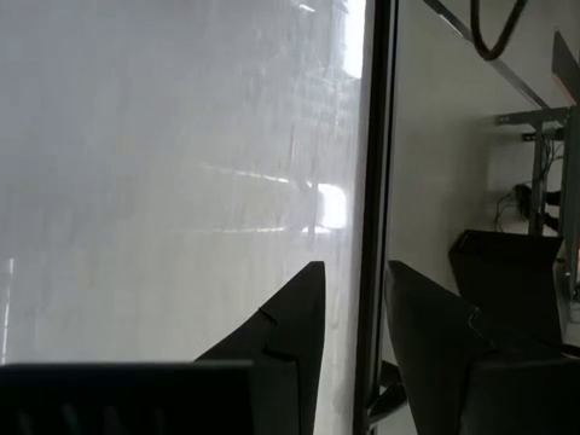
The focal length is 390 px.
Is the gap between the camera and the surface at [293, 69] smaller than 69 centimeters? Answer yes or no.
yes
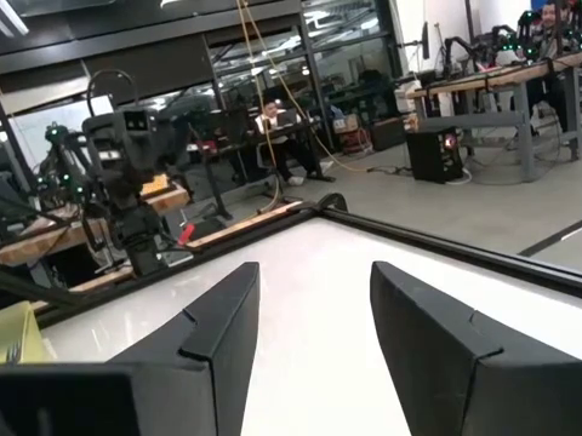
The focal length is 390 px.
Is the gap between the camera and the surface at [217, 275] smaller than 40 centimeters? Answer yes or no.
no
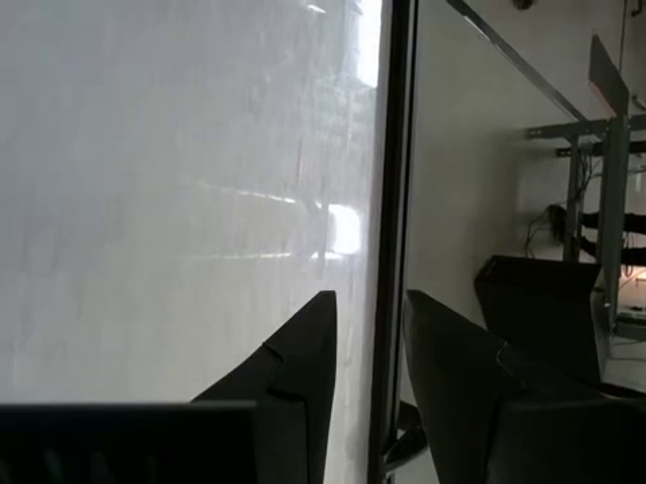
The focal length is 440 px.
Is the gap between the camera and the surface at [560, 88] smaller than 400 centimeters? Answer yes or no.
yes
